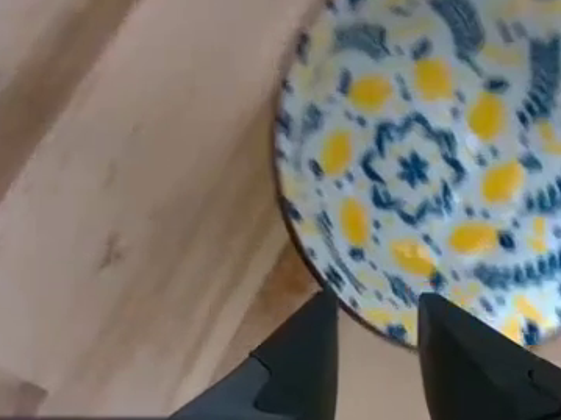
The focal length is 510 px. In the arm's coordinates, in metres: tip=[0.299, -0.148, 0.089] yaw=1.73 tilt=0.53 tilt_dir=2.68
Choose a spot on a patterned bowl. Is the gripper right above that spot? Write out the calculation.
Patterned bowl: at (458, 139)
Spot straight below the gripper: (292, 298)
Error right in the image ≈ 0.056 m
Error up in the image ≈ 0.059 m
Image right, in the arm's axes = (cos(yaw), sin(yaw)) = (cos(1.73), sin(1.73)) = (-0.159, 0.987)
Image up, in the arm's axes = (-sin(yaw), cos(yaw)) = (-0.987, -0.159)
Move = error right × image right + error up × image up = 0.056 × (-0.159, 0.987) + 0.059 × (-0.987, -0.159) = (-0.067, 0.046) m
New position = tip + move = (0.299, -0.148) + (-0.067, 0.046) = (0.232, -0.102) m
Length of the move = √((-0.067)² + 0.046²) = 0.081 m
Lined up (within 0.02 m)? 0.081 ≥ 0.02, so no
